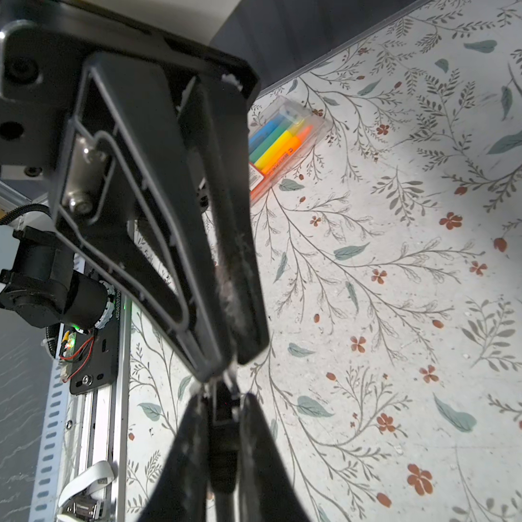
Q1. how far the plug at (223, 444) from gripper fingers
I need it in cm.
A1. 1.3 cm

